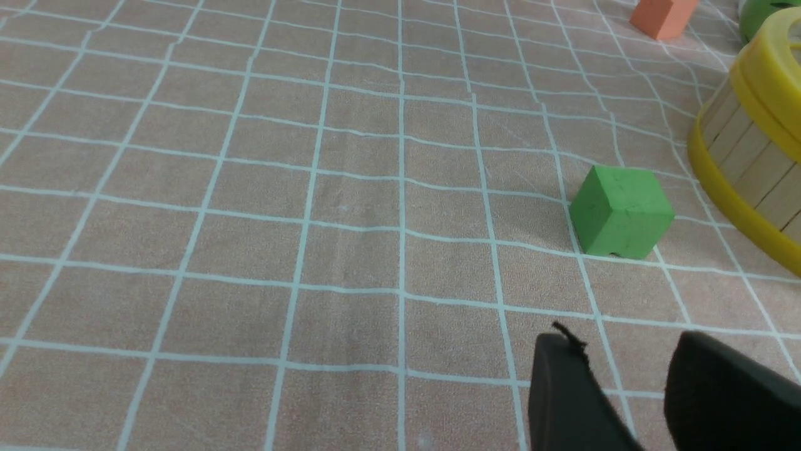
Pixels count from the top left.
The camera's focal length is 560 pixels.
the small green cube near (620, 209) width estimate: 5.6 centimetres.
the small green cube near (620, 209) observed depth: 28.3 centimetres.
